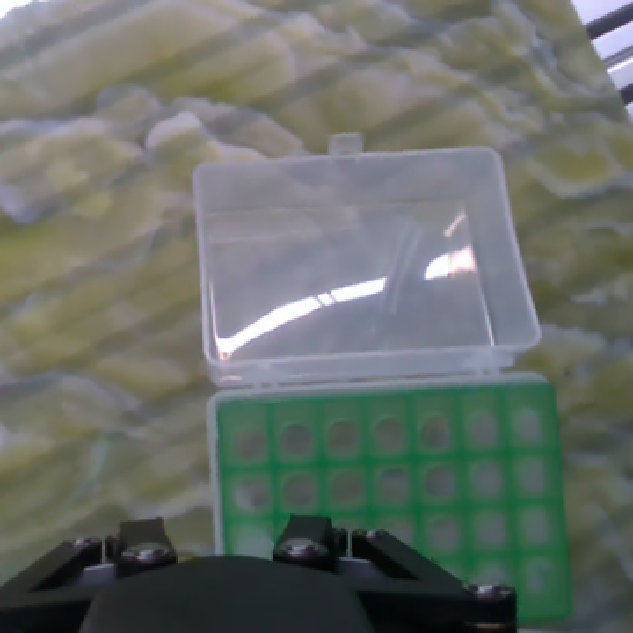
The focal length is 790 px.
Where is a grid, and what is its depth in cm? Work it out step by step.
Position in the image: (428, 463)
Endpoints: (222, 513), (563, 501)
Span in pixels = √((563 − 222)² + (513 − 501)²) = 341 px
True span ≈ 12.0 cm
Distance = focal length × true span ÷ span in pixels = 790 × 12.0 ÷ 341 = 27.8 cm
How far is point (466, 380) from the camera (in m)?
0.29
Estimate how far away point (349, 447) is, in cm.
28.1
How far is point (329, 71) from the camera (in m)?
0.42
